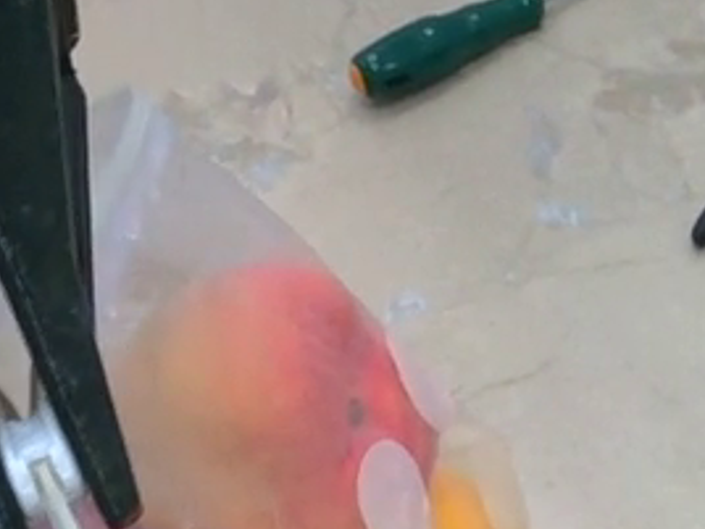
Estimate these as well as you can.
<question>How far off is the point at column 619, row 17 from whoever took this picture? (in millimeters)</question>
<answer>545 millimeters</answer>
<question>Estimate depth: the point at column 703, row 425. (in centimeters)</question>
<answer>41.4 centimeters</answer>
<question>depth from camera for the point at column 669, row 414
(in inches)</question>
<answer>16.5 inches</answer>
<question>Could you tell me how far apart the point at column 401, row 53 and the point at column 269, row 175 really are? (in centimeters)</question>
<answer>7.8 centimeters</answer>
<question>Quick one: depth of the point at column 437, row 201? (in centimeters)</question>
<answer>50.6 centimeters</answer>
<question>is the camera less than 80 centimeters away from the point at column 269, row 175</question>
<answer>yep</answer>
